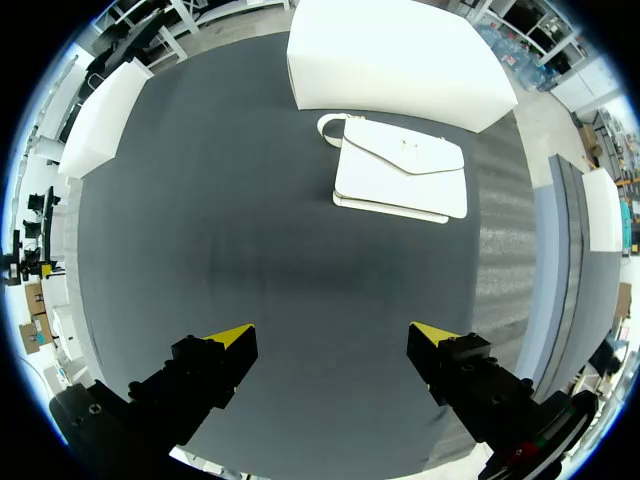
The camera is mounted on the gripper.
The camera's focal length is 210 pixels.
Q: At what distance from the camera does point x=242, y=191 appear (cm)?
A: 32.2 cm
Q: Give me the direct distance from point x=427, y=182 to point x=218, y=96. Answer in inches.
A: 17.7 in
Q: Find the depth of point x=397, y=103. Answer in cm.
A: 29.9 cm
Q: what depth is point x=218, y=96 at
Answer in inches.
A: 12.7 in
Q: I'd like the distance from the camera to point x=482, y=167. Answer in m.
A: 0.323 m
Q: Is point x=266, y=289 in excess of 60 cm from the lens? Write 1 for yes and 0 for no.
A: 0
